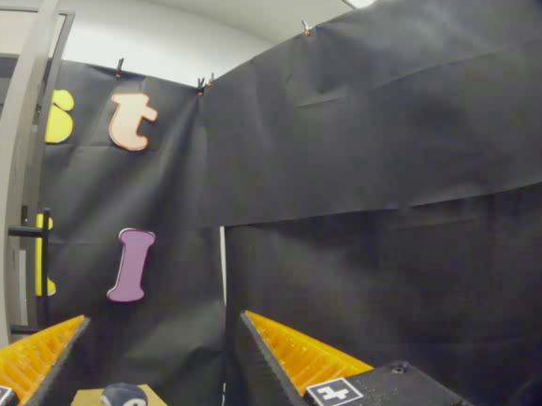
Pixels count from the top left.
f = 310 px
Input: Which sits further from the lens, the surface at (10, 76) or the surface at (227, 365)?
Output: the surface at (227, 365)
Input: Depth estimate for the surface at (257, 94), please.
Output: 98.8 centimetres
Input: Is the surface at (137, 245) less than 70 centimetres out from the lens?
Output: no
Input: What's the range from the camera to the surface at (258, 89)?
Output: 98.2 centimetres
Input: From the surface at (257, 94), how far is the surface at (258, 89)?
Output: 2.3 centimetres
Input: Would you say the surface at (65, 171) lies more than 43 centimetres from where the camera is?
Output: yes
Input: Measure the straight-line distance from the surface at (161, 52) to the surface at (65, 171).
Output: 92.0 centimetres
